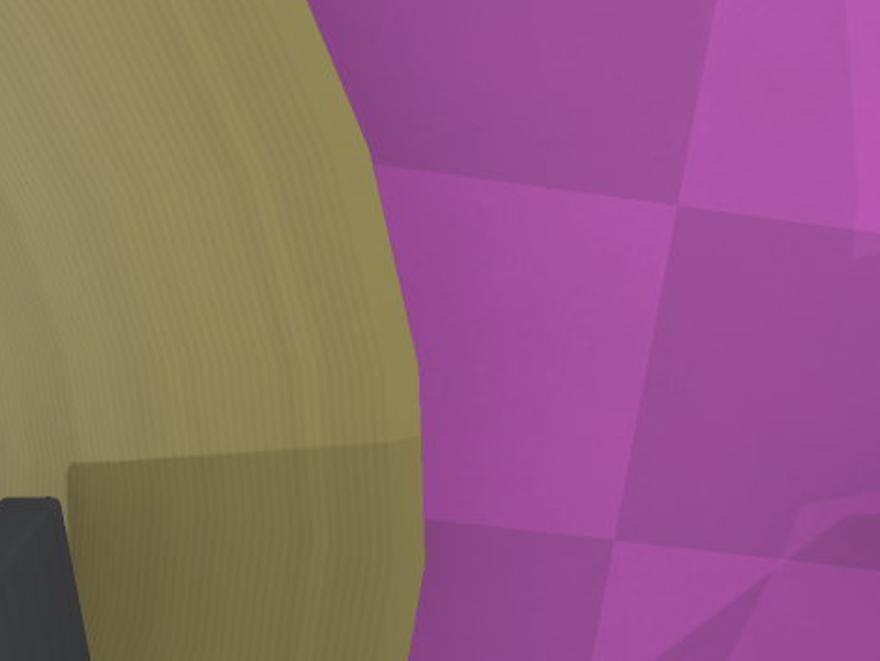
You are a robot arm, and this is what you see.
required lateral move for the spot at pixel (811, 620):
Right
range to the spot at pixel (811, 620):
5 in
